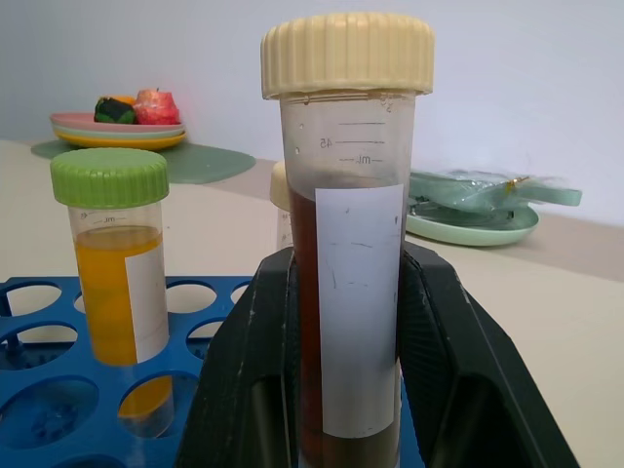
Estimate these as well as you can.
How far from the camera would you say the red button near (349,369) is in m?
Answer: I can't see the red button here.
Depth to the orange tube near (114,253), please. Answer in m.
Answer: 0.117 m
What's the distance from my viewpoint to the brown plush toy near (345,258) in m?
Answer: I'd need a view that shows the brown plush toy, and this one doesn't.
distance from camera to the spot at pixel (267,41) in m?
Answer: 0.071 m
